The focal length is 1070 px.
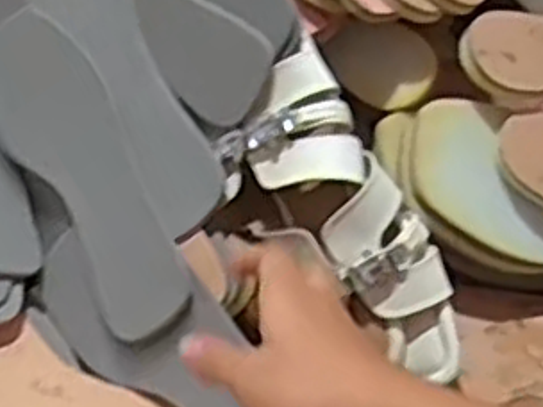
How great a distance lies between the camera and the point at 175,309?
608 millimetres

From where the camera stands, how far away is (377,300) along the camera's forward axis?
1.943ft

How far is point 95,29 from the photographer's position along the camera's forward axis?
0.66 m

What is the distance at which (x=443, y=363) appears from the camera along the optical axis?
0.59 meters

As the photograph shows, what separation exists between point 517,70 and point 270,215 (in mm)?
167

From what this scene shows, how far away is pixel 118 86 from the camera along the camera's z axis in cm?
65.1

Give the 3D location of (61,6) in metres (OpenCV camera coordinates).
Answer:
(-0.133, -0.125, 0.676)

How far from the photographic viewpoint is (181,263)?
61.1 centimetres

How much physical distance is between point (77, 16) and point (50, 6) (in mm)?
24

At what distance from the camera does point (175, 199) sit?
62.2cm

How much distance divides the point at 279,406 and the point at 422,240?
0.646 ft

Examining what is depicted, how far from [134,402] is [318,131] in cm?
18.7

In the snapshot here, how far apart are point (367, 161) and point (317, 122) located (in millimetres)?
36

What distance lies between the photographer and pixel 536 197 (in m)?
0.62

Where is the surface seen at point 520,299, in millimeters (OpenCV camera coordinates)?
(155, 59, 665)

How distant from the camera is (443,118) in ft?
2.04

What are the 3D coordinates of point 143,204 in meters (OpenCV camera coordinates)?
(-0.075, 0.001, 0.629)
